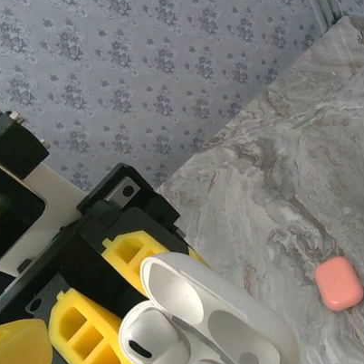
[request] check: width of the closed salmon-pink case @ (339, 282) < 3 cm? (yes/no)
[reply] No
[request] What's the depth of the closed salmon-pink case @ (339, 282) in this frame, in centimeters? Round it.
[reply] 39 cm
